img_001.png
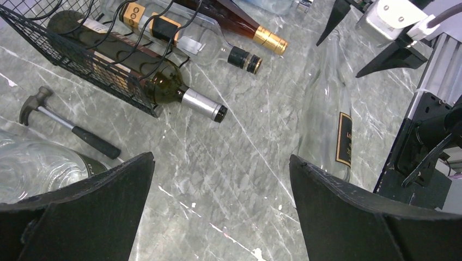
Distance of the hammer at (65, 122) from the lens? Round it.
37 centimeters
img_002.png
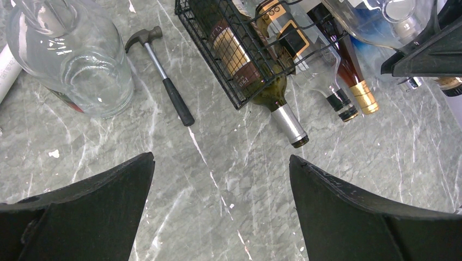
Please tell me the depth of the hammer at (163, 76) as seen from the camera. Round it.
36 centimeters
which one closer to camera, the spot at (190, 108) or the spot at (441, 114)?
The spot at (190, 108)
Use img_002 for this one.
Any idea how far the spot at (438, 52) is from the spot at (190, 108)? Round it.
32 centimeters
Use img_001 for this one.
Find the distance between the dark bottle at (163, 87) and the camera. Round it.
35 centimeters
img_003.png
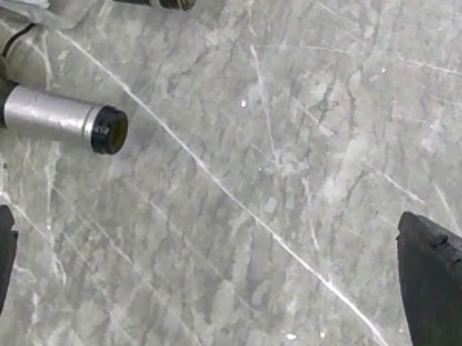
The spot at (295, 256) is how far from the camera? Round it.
40 centimeters
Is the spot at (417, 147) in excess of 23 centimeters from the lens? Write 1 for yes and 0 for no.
1
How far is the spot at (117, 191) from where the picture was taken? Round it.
43 centimeters
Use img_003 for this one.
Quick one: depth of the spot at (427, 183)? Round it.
41 centimeters
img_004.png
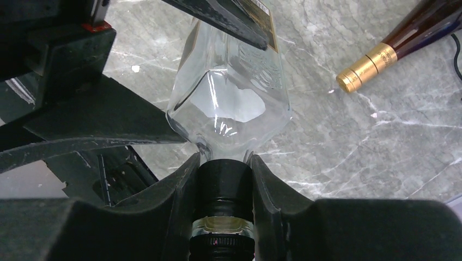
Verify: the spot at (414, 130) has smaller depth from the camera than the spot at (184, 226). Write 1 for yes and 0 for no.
0
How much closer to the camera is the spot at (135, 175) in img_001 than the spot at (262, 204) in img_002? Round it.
26 centimeters
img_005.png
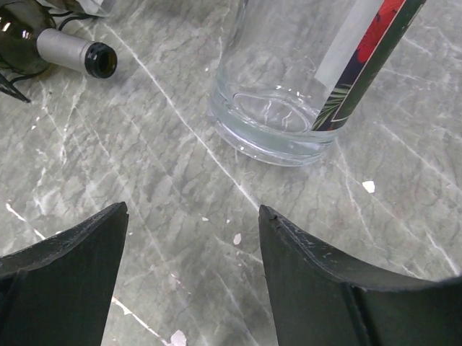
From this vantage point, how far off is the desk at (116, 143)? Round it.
27 centimeters
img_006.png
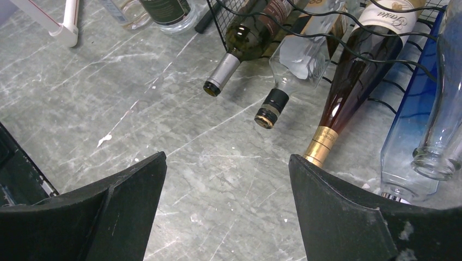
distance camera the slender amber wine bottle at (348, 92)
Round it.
33 centimeters
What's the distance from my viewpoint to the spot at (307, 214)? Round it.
11 centimeters
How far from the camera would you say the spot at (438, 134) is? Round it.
20 centimeters
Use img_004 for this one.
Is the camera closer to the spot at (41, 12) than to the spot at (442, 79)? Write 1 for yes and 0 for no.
1
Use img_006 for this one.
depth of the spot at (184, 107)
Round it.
43 centimeters
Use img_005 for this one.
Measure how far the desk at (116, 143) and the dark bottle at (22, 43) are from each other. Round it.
12 centimeters
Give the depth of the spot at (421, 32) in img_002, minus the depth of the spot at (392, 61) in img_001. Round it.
-9 centimeters
